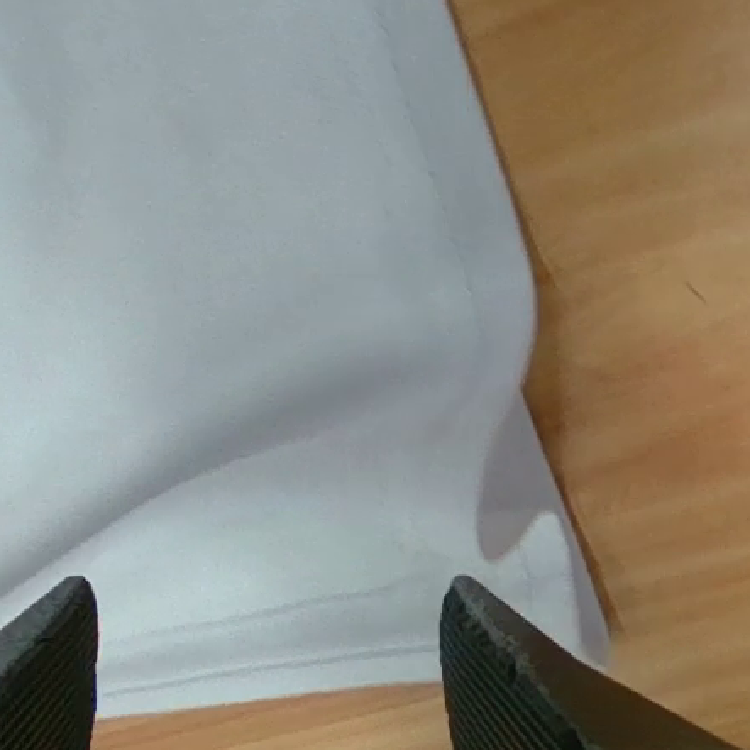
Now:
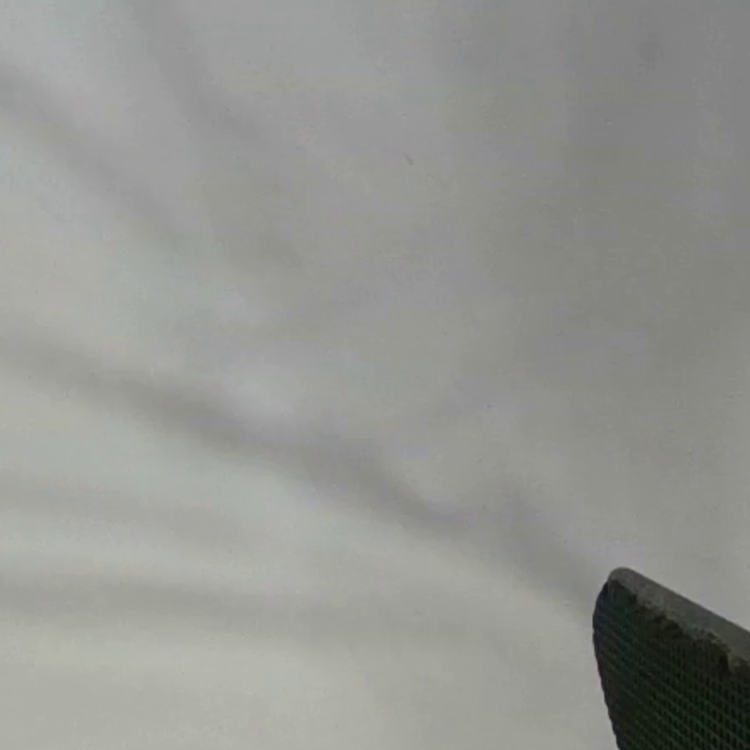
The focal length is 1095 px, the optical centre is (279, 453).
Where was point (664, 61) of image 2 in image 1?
out of view
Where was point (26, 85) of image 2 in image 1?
out of view
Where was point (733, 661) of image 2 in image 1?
on the gripper
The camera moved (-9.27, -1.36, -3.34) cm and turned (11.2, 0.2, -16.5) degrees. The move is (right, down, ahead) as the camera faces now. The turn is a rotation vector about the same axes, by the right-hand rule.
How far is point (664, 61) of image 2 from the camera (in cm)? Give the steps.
In image 1: out of view, so can't triangulate
Estimated depth ≈ 22.3 cm
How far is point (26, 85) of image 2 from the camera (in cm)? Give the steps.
In image 1: out of view, so can't triangulate
Estimated depth ≈ 28.0 cm
